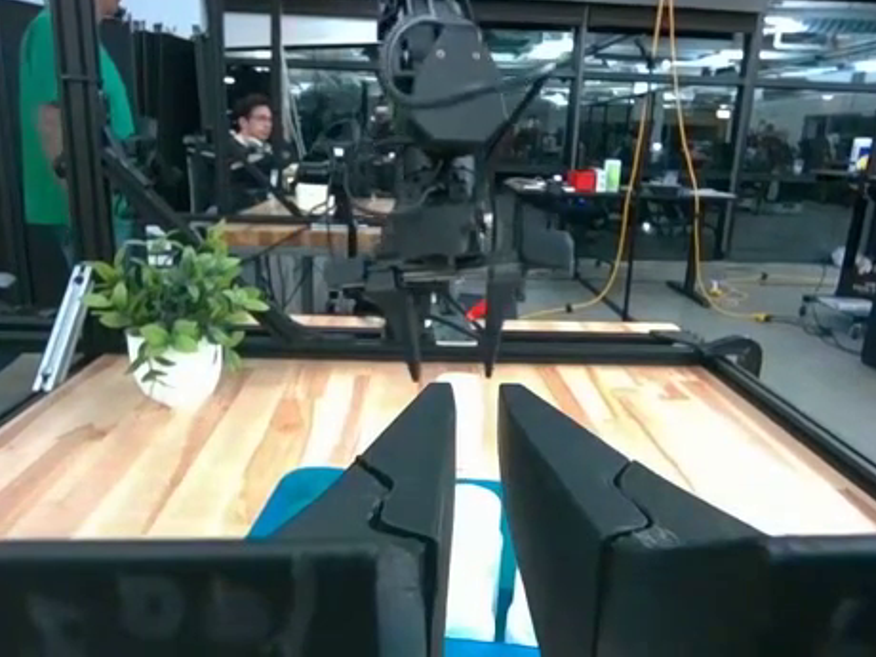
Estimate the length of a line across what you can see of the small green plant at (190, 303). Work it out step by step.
True span ~ 14.7 cm
Edge pixels: (99, 319), (260, 291)
Apparent span = sqrt((260 - 99)**2 + (319 - 291)**2) = 163 px
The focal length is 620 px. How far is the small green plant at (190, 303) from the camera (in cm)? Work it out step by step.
Distance from the camera = focal length * true span / apparent span = 620 * 14.7 / 163 = 55.9 cm
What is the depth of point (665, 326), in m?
0.865
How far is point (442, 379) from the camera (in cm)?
68.8
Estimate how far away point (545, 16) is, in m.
4.076
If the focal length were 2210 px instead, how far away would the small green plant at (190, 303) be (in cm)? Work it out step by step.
Distance from the camera = focal length * true span / apparent span = 2210 * 14.7 / 163 = 199.3 cm
